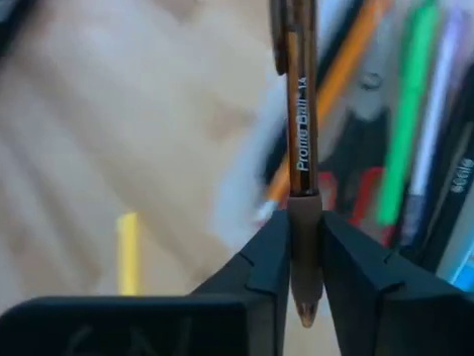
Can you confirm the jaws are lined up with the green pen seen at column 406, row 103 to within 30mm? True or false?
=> False
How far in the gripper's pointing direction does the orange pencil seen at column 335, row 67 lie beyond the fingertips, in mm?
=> Roughly 126mm.
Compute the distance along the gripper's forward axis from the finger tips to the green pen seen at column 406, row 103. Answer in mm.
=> Looks like 94mm.
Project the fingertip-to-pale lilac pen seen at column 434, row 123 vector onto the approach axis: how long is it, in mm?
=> Something like 84mm.
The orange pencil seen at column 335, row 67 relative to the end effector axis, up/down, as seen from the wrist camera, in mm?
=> I'd say 47mm up.
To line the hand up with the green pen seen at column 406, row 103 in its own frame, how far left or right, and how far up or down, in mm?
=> Move the gripper 61mm right and 28mm up.
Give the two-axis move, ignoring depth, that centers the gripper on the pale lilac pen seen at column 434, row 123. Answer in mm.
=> 74mm right and 19mm up, then it's aligned.
